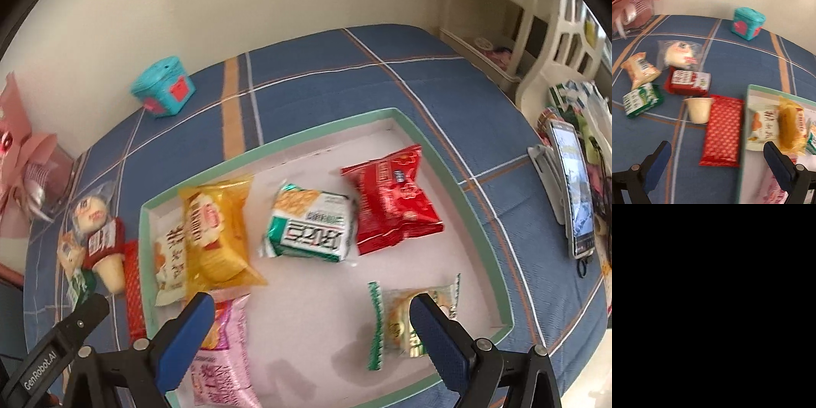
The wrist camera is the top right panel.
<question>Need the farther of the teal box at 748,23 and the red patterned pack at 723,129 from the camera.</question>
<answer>The teal box.</answer>
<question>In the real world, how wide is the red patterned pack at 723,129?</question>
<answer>2.2 inches.</answer>
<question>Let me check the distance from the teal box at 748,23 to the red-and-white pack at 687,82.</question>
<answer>9.3 inches.</answer>
